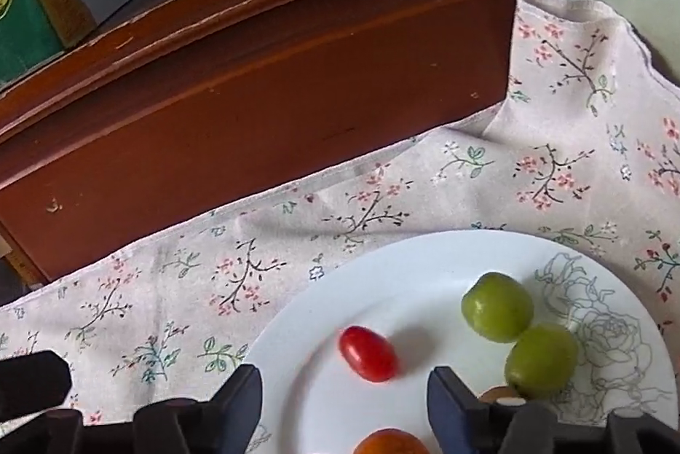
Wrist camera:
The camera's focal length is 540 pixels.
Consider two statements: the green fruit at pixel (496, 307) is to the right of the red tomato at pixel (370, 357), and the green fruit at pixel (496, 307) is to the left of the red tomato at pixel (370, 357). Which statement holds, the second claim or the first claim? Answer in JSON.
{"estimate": "the first claim"}

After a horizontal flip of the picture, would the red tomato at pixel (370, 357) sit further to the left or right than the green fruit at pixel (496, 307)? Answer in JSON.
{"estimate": "right"}

